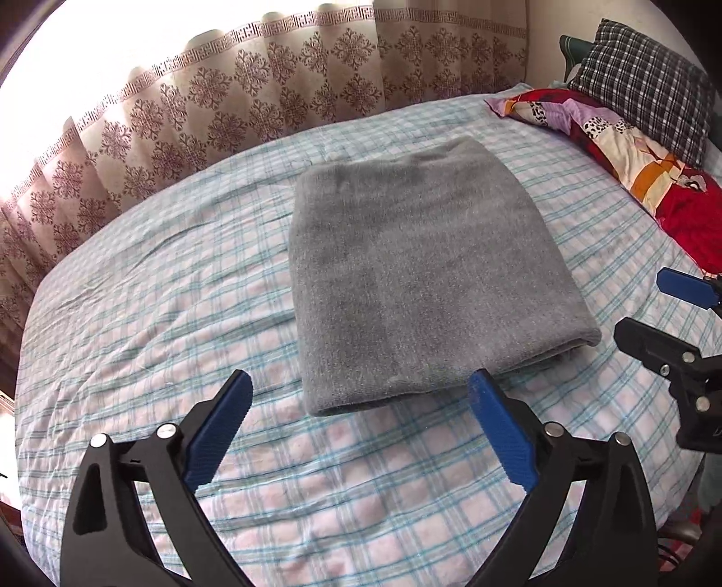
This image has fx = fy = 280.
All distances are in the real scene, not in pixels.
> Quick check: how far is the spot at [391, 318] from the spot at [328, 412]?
That's roughly 75 mm.
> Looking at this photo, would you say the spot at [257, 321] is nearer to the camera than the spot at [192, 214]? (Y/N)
Y
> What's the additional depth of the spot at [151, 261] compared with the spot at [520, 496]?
By about 222 mm.
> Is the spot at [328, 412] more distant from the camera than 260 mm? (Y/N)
N
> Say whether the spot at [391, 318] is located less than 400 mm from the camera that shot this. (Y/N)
Y
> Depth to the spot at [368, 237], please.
Depth: 235 mm.
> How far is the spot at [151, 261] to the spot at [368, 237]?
Straight line: 353 mm.
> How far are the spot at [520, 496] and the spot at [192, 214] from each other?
About 535 mm, straight-line.
